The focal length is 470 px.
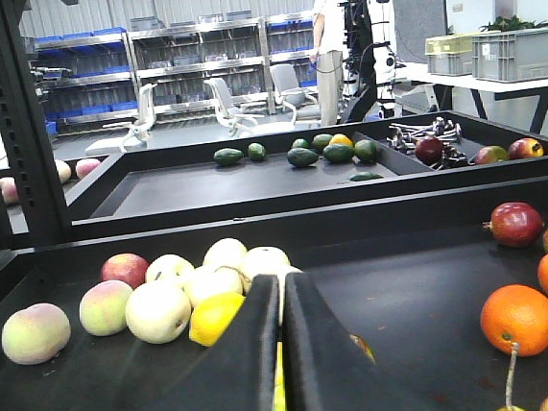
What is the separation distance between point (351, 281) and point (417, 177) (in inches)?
13.29

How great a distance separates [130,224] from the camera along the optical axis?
94.9cm

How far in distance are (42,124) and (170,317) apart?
486mm

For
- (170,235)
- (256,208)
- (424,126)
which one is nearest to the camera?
(170,235)

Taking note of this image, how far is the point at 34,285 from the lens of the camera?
2.733 ft

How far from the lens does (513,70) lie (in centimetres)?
212.9

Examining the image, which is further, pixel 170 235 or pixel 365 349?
pixel 170 235

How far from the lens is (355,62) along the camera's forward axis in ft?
8.26

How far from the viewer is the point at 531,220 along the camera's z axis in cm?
75.0

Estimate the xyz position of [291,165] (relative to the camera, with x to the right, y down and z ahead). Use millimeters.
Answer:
(53, -123, 1462)

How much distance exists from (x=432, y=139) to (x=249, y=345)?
1290mm

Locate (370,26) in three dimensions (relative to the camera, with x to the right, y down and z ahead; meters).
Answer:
(0.480, -0.888, 2.331)

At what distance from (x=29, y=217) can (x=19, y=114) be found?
18.3cm

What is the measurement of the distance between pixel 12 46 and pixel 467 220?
33.93 inches

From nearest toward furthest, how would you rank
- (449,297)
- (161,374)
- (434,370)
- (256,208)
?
1. (434,370)
2. (161,374)
3. (449,297)
4. (256,208)

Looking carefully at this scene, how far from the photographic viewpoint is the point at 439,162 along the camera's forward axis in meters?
1.25

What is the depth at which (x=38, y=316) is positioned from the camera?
2.097 feet

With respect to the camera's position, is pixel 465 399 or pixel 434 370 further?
pixel 434 370

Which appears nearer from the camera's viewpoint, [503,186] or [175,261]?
[175,261]

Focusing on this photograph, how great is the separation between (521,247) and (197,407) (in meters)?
0.82

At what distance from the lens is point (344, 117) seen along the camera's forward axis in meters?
2.46

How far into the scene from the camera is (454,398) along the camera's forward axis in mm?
494

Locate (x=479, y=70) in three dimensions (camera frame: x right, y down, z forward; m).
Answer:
(1.042, -0.686, 2.395)
